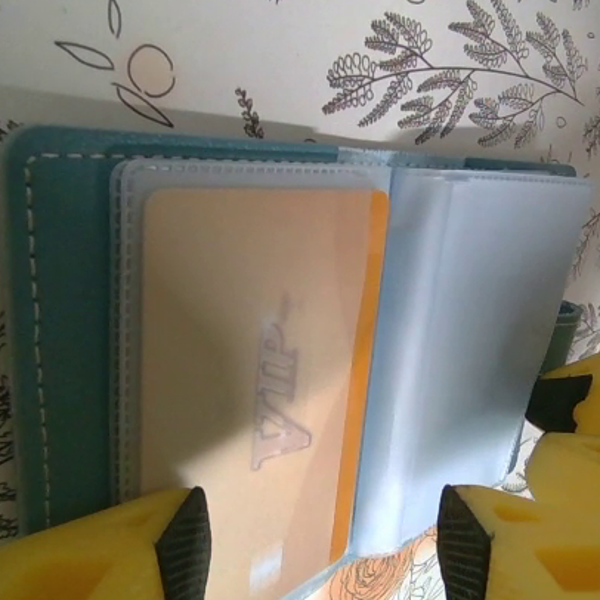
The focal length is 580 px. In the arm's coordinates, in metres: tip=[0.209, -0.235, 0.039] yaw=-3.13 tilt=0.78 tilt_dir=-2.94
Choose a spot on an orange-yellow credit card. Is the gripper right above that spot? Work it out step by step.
Orange-yellow credit card: at (251, 374)
Where the gripper would land: (257, 467)
Gap right in the picture ≈ -0.001 m
Gap up in the picture ≈ 0.019 m
Picture right, in the arm's axes = (cos(yaw), sin(yaw)) = (cos(-3.13), sin(-3.13)) = (-1.000, -0.012)
Picture up, in the arm's axes = (-sin(yaw), cos(yaw)) = (0.012, -1.000)
Move = gap right · picture right + gap up · picture up = -0.001 · (-1.000, -0.012) + 0.019 · (0.012, -1.000) = (0.001, -0.019) m
New position = tip + move = (0.209, -0.235) + (0.001, -0.019) = (0.210, -0.254) m
Length of the move = √(0.001² + (-0.019)²) = 0.019 m
Lined up (within 0.02 m)? 0.019 < 0.02, so yes
